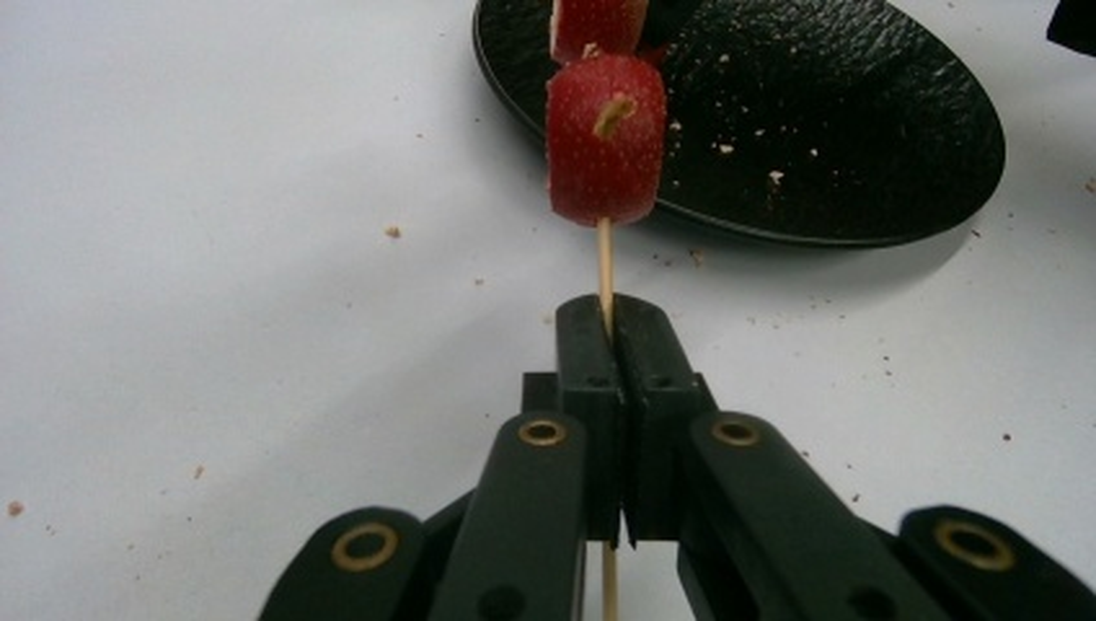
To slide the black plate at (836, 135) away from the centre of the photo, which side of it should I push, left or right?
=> Left
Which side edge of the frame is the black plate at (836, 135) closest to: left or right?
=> Right
